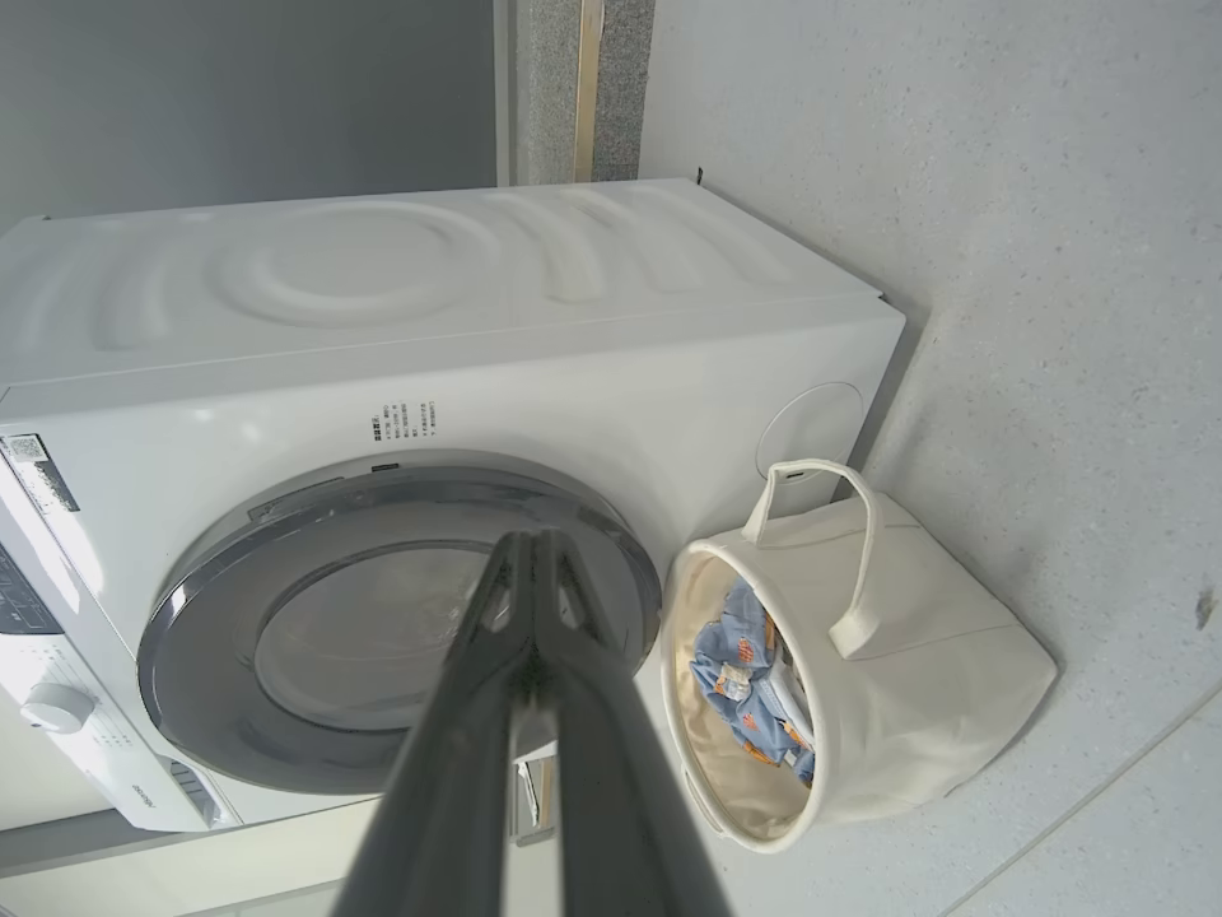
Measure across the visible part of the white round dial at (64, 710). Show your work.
Physical size ≈ 4.9 cm
Endpoints: (27, 699), (87, 717)
Size in the image = sqrt((87 - 27)^2 + (717 - 699)^2) = 63 px
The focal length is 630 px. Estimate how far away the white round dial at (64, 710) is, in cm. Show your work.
Depth = focal length * physical size / size in the image = 630 * 4.9 / 63 = 49.0 cm
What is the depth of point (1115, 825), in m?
0.36
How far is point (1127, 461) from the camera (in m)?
0.33
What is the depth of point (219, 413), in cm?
38.1
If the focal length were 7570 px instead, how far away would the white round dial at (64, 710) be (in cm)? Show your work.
Depth = focal length * physical size / size in the image = 7570 * 4.9 / 63 = 588.8 cm
